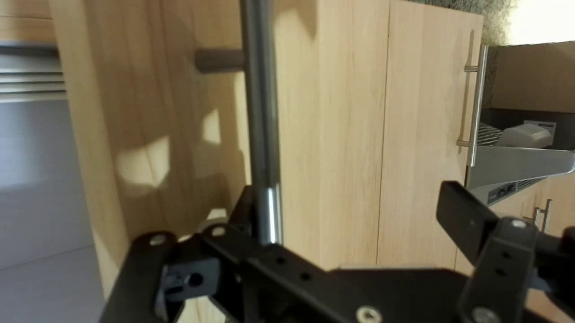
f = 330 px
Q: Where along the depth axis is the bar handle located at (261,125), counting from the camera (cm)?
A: 12.9 cm
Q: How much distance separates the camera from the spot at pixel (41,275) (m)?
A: 0.447 m
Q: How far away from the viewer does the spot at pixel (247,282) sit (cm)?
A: 9.7 cm
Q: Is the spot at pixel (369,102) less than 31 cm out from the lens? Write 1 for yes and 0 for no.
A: 0
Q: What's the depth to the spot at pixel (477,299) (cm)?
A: 7.5 cm
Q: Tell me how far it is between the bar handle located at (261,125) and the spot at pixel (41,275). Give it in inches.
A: 19.1 in
